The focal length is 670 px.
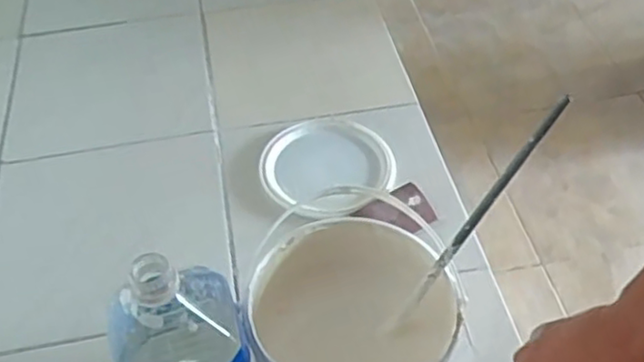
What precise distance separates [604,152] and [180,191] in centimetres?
92.8

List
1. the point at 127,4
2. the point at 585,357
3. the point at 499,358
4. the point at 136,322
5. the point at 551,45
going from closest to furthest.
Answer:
the point at 585,357 < the point at 136,322 < the point at 499,358 < the point at 127,4 < the point at 551,45

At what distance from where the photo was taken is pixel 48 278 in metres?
0.806

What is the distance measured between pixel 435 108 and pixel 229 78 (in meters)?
0.573

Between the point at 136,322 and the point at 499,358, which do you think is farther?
the point at 499,358

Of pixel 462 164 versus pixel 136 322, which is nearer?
pixel 136 322

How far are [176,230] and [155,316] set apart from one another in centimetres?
42.3

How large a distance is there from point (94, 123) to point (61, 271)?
0.885 ft

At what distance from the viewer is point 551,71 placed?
1568 millimetres

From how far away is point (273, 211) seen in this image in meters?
0.863

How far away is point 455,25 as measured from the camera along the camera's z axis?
171.3 centimetres

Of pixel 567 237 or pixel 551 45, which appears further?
pixel 551 45

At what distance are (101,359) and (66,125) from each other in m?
0.395

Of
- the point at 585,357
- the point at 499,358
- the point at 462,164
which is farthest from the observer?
the point at 462,164

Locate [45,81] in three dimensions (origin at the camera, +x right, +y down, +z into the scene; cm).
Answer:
(-41.7, -15.1, 101.9)

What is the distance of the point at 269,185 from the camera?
87.5cm

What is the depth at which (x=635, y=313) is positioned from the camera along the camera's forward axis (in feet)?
1.208

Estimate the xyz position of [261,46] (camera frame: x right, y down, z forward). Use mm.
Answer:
(-95, -210, 1057)

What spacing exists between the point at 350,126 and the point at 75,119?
407 millimetres

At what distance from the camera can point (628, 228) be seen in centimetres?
128.7

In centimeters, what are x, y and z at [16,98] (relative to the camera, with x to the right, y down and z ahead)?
(-44.8, -12.1, 98.9)

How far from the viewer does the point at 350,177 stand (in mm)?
869

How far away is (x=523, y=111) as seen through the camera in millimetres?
1461
